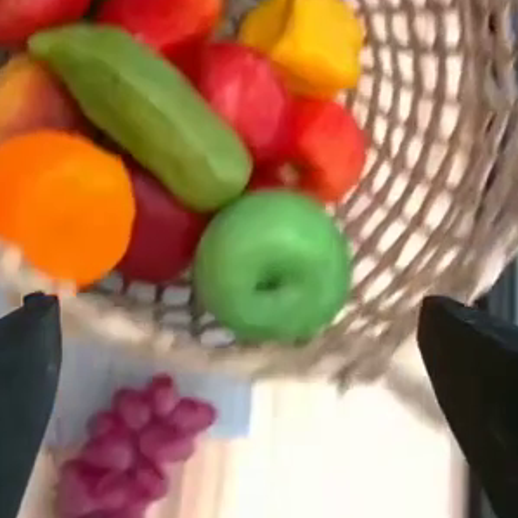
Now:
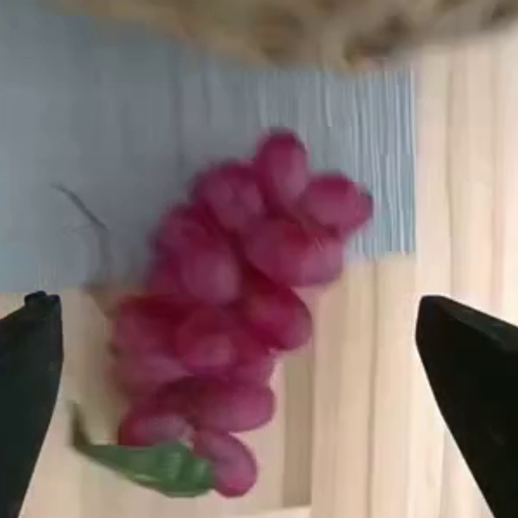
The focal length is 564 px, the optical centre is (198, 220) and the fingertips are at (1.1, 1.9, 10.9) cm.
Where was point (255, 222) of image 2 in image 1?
[145, 426]
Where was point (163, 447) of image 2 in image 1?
out of view
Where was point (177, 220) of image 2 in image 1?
[102, 419]
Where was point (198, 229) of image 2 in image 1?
[113, 430]
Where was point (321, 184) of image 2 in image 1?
[185, 402]
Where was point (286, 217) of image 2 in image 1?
[162, 424]
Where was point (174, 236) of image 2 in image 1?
[100, 434]
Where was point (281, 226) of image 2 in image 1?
[159, 429]
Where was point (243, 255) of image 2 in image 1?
[137, 444]
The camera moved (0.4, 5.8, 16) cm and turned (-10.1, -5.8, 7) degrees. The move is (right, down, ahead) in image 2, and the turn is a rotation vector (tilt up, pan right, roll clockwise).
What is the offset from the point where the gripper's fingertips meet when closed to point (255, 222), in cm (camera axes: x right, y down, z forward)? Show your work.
Match in image 1: (145, 426)
Lens distortion: small
Without the rotation = (145, 426) rotated by (10.1, 5.8, -7) degrees = (222, 320)
Shift in y = 320 - 222 = 98 px
Pixels from centre = 320 - 220 = 100 px
Depth = (focal length * move down - pixels from centre * move ahead) / shift = (564 * 5.8 - 100 * 16) / 98 = (3271.2 - 1600) / 98 = 1671.2 / 98 = 17.1 cm
Right of the camera = (x - centre x) * depth / focal length = (255 - 198) * 17.1 / 564 = 1.7 cm
Down from the camera = (y - centre y) * depth / focal length = (222 - 220) * 17.1 / 564 = 0.1 cm
From the fingertips = (right, down, depth) - fingertips = (1.7, 0.1, 17.1) - (1.1, 1.9, 10.9) = (0.6, -1.8, 6.2) cm
Would closing now pinch that exact spot? no
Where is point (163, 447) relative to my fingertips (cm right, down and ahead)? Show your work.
Match in image 1: out of view, so can't triangulate
Depth: about 17.2 cm
Right of the camera = (x - centre x) * depth / focal length = (163 - 198) * 17.2 / 564 = -1.1 cm
Down from the camera = (y - centre y) * depth / focal length = (447 - 220) * 17.2 / 564 = 6.9 cm
From the fingertips = (right, down, depth) - fingertips = (-1.1, 6.9, 17.2) - (1.1, 1.9, 10.9) = (-2.2, 5.0, 6.3) cm
Would closing now pinch that exact spot? no
